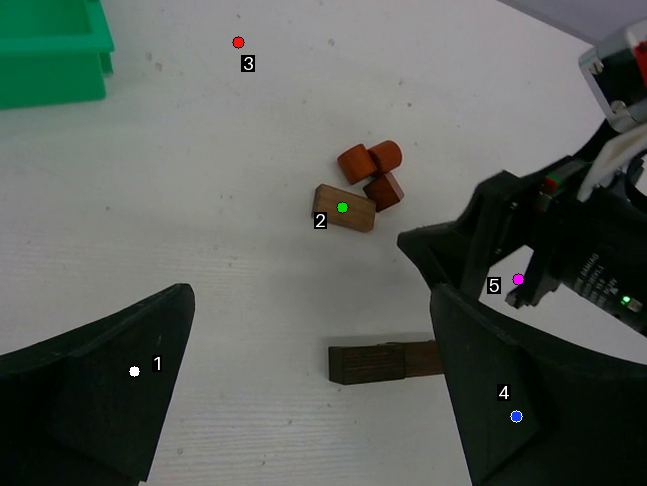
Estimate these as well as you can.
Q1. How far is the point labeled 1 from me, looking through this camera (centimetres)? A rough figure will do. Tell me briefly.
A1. Approximately 11 centimeters.

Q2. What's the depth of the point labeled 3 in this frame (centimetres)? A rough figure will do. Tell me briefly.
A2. The depth is 38 centimeters.

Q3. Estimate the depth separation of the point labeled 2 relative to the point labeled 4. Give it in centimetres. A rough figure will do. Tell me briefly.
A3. I'd say 29 centimeters.

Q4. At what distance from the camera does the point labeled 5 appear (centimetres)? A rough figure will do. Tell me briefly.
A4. About 47 centimeters from the camera.

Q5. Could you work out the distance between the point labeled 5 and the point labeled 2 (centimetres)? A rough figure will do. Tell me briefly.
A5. Best guess: 25 centimeters.

